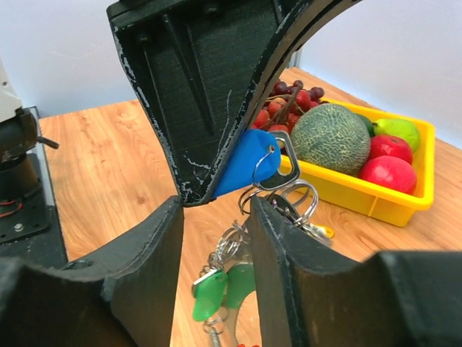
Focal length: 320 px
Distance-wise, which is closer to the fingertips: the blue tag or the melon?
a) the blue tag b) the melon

a

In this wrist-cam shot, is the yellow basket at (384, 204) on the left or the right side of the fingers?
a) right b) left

a

